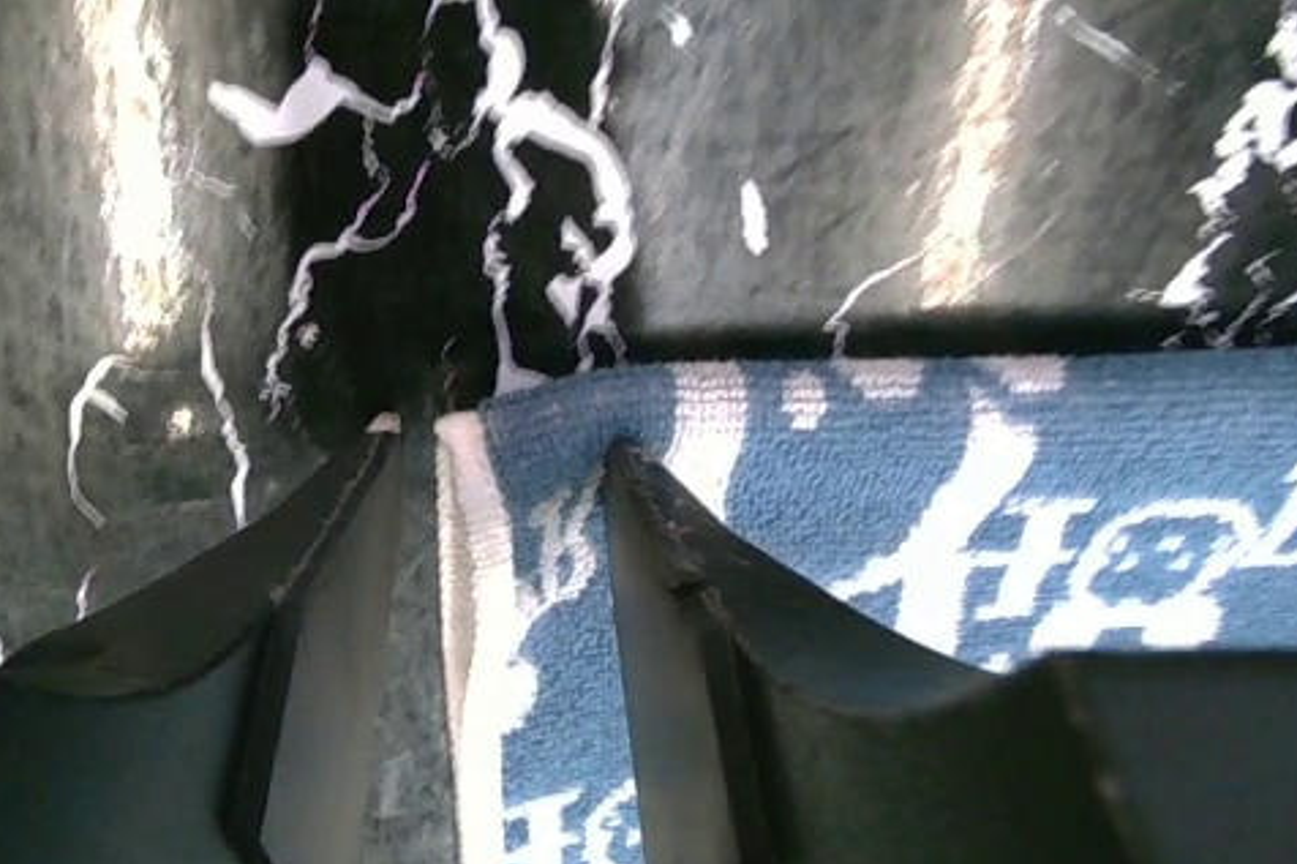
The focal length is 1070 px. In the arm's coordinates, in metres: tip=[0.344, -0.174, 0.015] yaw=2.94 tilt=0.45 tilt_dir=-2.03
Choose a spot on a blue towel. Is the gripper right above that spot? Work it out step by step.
Blue towel: at (1028, 508)
Spot straight below the gripper: (500, 472)
Error right in the image ≈ 0.078 m
Error up in the image ≈ -0.007 m
Image right, in the arm's axes = (cos(yaw), sin(yaw)) = (cos(2.94), sin(2.94)) = (-0.980, 0.200)
Image up, in the arm's axes = (-sin(yaw), cos(yaw)) = (-0.200, -0.980)
Move = error right × image right + error up × image up = 0.078 × (-0.980, 0.200) + (-0.007) × (-0.200, -0.980) = (-0.075, 0.022) m
Goal = tip + move = (0.344, -0.174) + (-0.075, 0.022) = (0.269, -0.152) m
Distance to move = √((-0.075)² + 0.022²) = 0.078 m
Lined up (within 0.02 m)? 0.078 ≥ 0.02, so no
